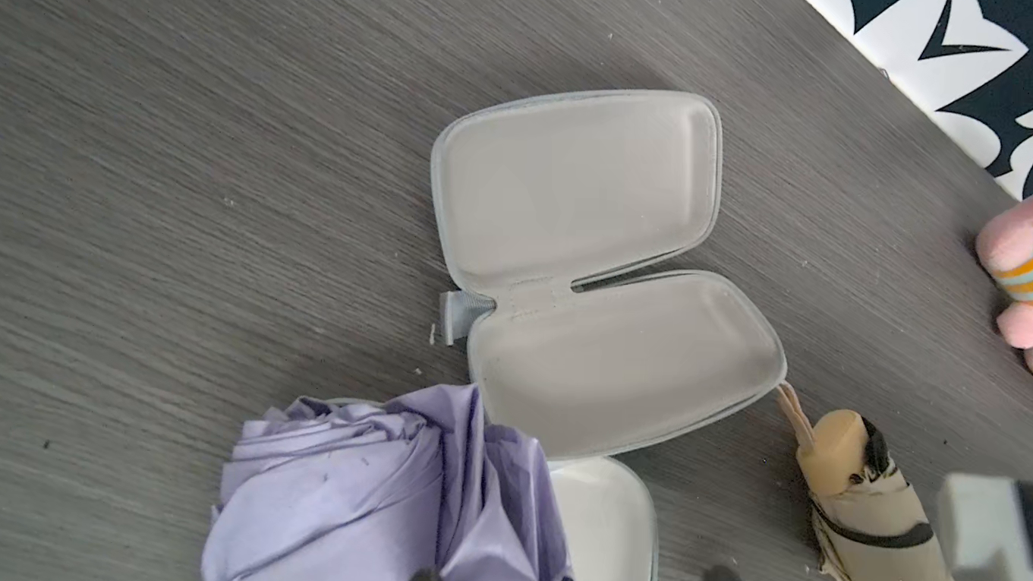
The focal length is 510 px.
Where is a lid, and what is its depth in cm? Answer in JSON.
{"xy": [574, 183], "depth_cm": 26.9}
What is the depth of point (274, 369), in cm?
21.6
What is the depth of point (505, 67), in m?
0.293
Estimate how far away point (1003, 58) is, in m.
0.461
